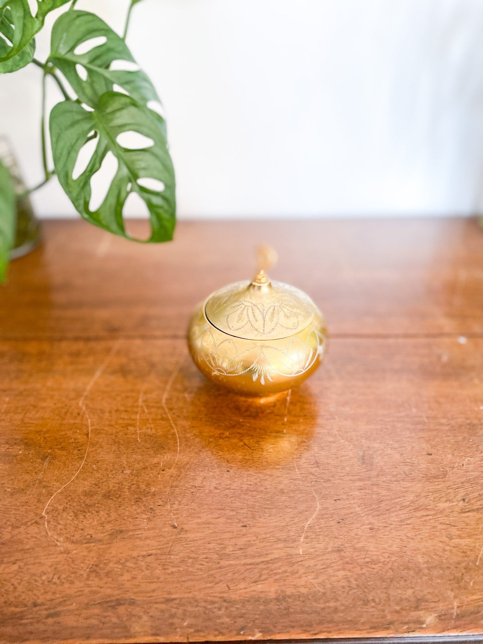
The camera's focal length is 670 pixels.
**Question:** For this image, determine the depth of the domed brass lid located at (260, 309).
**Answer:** 19.8 inches

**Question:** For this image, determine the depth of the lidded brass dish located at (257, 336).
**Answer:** 19.3 inches

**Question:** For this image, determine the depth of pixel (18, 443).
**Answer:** 20.3 inches

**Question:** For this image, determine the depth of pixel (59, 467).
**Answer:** 19.6 inches

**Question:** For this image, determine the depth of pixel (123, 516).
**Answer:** 18.3 inches

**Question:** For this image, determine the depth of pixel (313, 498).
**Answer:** 18.7 inches

